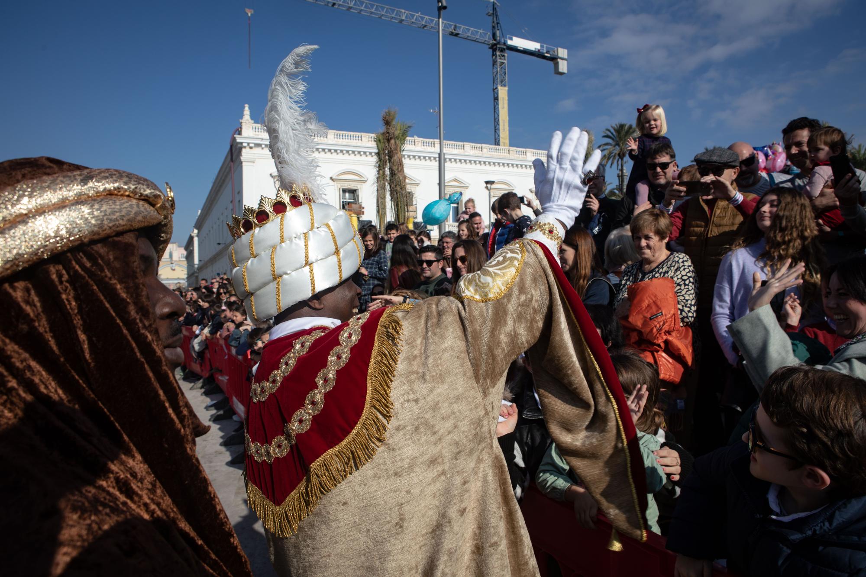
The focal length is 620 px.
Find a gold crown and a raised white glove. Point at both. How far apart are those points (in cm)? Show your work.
Gold crown: at (268, 210), depth ≈ 126.4 cm
Raised white glove: at (563, 176), depth ≈ 121.8 cm
Difference across the image ≈ 59.1 cm
Depth difference = 126.4 - 121.8 = 4.6 cm
Total distance = √(difference across the image² + depth difference²) = √(59.1² + 4.6²) = 59.3 cm
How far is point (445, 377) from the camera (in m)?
0.993
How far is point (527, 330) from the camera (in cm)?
104.3
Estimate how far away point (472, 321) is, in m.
1.001
